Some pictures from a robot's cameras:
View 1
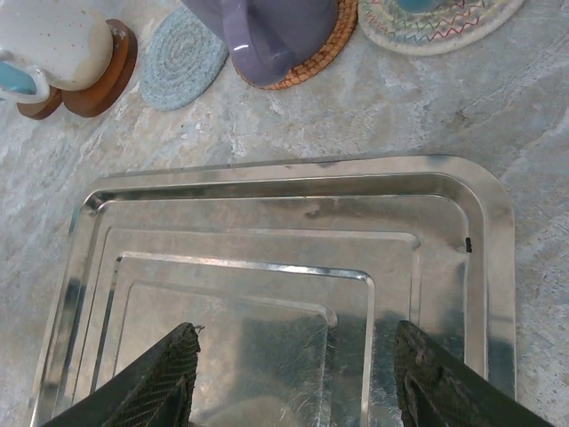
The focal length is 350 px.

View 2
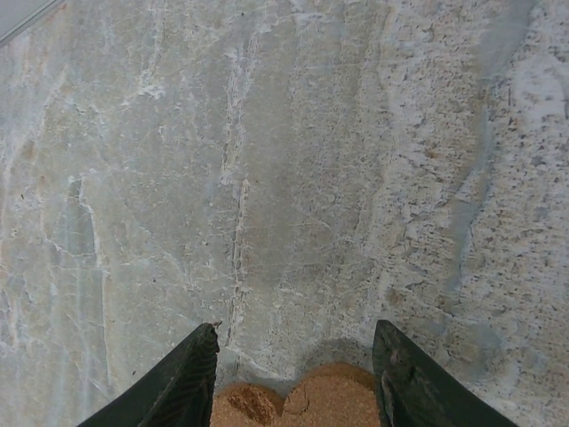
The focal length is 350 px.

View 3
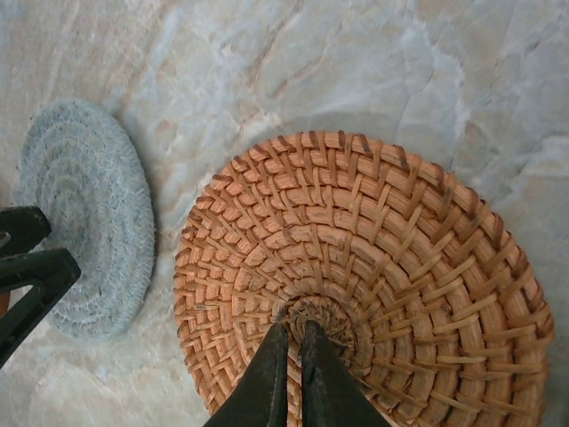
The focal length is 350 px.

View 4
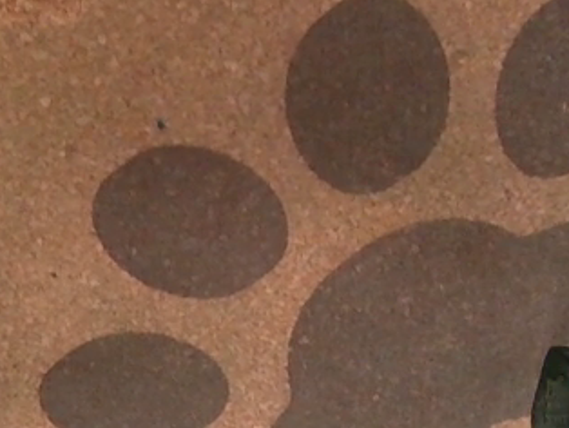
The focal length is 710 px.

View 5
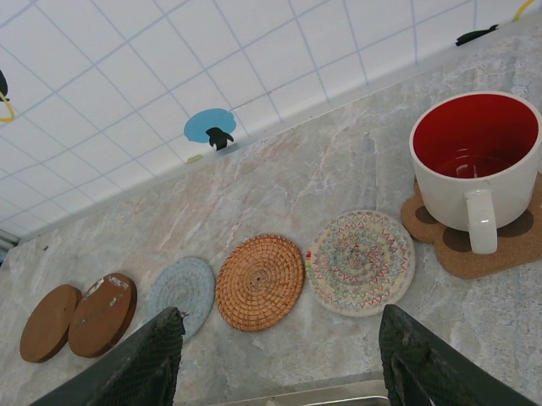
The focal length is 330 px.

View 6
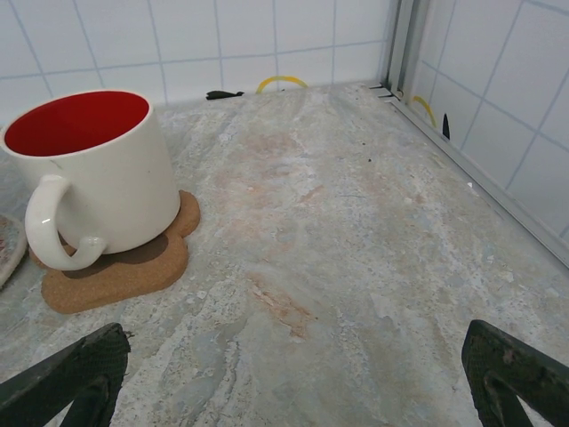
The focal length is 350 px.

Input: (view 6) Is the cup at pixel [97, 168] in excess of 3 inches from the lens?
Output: yes
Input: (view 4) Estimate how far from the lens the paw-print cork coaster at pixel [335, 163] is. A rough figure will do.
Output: It's about 3 inches away.
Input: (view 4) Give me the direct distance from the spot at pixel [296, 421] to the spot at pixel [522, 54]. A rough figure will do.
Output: I'd say 2 inches.
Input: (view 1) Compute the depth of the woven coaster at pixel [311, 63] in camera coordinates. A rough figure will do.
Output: That's 9 inches.
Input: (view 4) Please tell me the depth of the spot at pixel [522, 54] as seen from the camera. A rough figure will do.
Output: Depth: 3 inches.
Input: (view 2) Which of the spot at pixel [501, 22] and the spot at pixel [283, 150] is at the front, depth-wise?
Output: The spot at pixel [501, 22].
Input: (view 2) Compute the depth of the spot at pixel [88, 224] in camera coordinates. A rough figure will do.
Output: Its depth is about 5 inches.
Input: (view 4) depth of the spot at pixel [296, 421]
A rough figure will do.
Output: Approximately 4 inches.
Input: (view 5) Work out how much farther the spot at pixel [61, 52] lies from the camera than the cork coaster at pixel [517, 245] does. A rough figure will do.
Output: Just about 7 inches.
